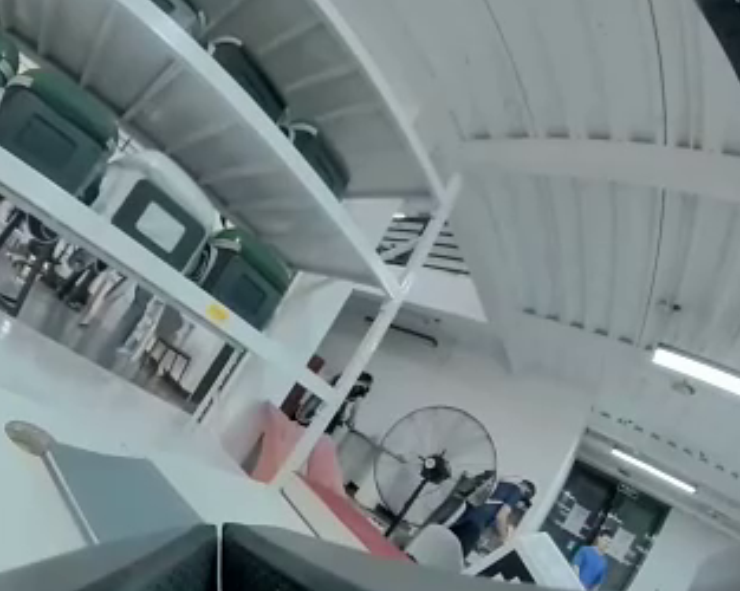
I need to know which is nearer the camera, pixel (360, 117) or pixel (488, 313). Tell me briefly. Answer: Checking pixel (360, 117) against pixel (488, 313), the one with less depth is pixel (360, 117).
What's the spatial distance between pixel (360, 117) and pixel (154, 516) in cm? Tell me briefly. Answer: The direct distance between pixel (360, 117) and pixel (154, 516) works out to 141.8 centimeters.
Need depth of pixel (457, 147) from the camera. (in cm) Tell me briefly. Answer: Relative to the camera, pixel (457, 147) sits at a depth of 274.0 centimeters.
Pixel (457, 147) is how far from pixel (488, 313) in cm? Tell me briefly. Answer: The Euclidean distance from pixel (488, 313) to pixel (457, 147) measures 196.5 centimeters.
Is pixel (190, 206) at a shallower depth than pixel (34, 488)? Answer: No.
